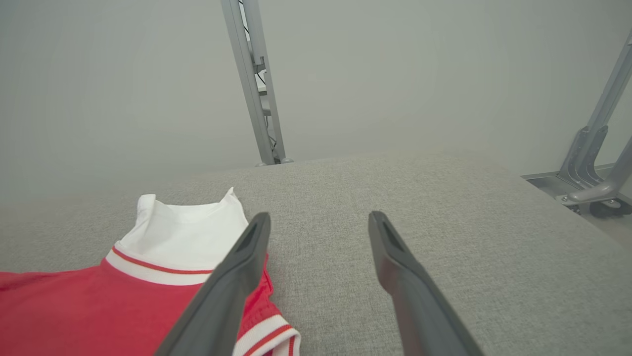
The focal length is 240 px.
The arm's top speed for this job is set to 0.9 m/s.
Could you estimate how much farther the spot at x=323, y=53 is from the camera than the spot at x=477, y=255? Roughly is fine.
Answer:
Just about 15 in.
Is the point at x=187, y=228 more in the foreground than the spot at x=476, y=267? True or false?
Answer:
false
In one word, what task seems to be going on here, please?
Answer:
Folding
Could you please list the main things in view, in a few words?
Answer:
Red and white garment, grey surface, metal frames, gripper fingers
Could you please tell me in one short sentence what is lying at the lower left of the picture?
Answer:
It is a red and white piece of clothing.
In three-dimensional space, how far apart are the spot at x=470, y=117 and the point at x=187, y=228? Roughly is fine.
Answer:
Around 29 in.
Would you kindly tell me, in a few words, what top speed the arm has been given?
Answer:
0.9 m/s
